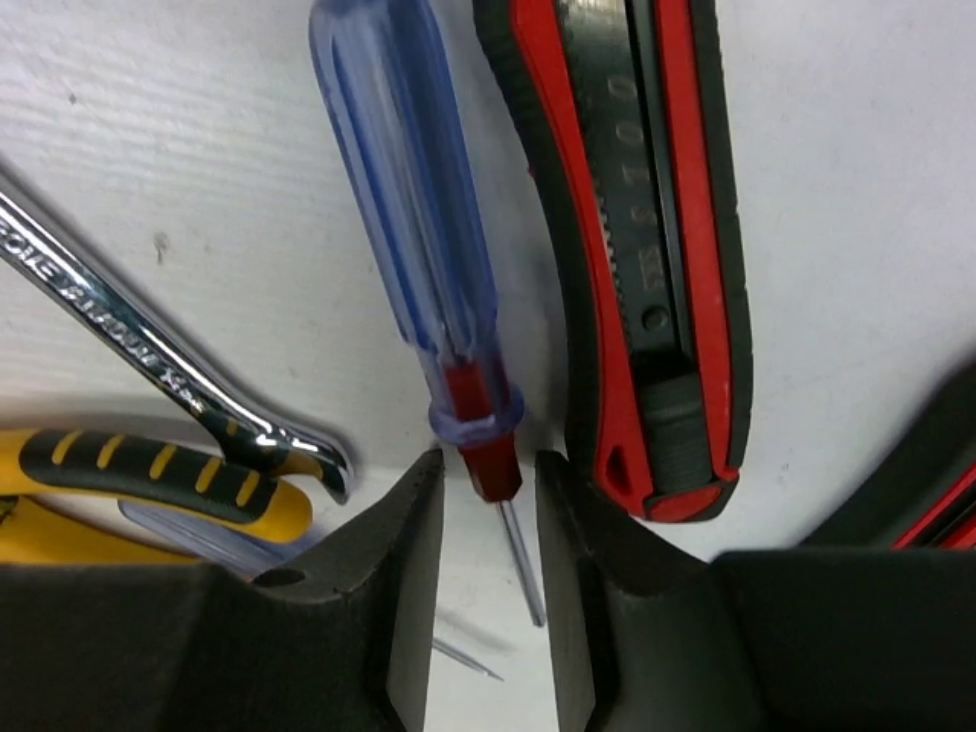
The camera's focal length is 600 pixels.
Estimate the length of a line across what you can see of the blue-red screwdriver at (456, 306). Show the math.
Real size: about 1.9 cm
Opposite edges: (397, 321), (496, 296)
Size in the image = sqrt((496 - 397)^2 + (321 - 296)^2) = 102 px
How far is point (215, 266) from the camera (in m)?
0.117
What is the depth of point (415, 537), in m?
0.092
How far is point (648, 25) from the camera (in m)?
0.084
